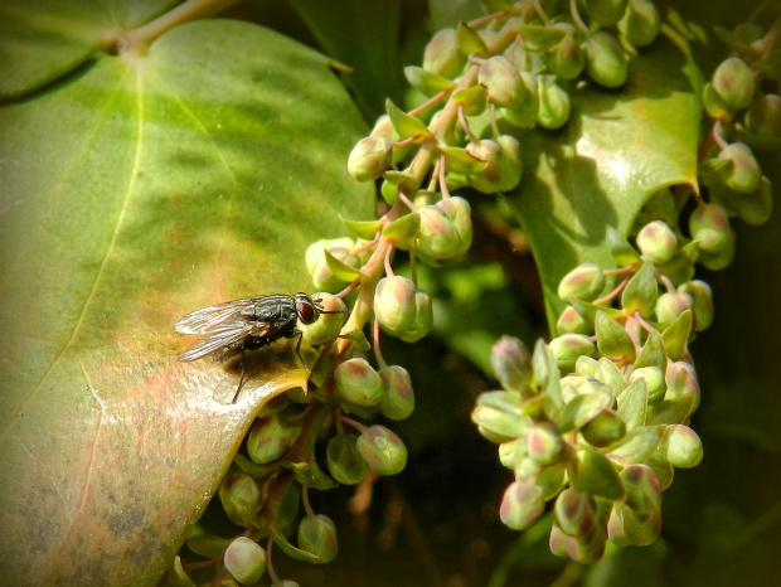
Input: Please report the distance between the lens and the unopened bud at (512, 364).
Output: approximately 2.6 inches
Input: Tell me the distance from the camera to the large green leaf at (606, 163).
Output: approximately 3.5 inches
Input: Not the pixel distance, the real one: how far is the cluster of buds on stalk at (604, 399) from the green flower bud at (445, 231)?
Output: approximately 0.7 inches
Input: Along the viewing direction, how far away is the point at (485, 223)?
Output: approximately 3.9 inches
